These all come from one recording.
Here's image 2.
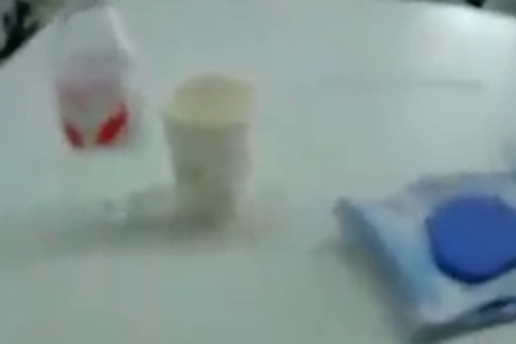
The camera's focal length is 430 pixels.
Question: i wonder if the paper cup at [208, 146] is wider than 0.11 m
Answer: nope

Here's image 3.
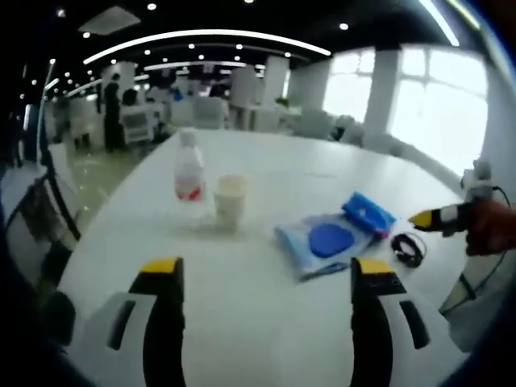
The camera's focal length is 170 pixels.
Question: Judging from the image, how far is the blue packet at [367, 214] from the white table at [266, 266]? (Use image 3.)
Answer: 0.262 m

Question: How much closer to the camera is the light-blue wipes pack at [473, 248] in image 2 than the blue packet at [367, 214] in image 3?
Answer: 0.074 m

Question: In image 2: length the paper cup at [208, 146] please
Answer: 0.096 m

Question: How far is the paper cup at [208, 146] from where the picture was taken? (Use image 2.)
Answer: 0.254 m

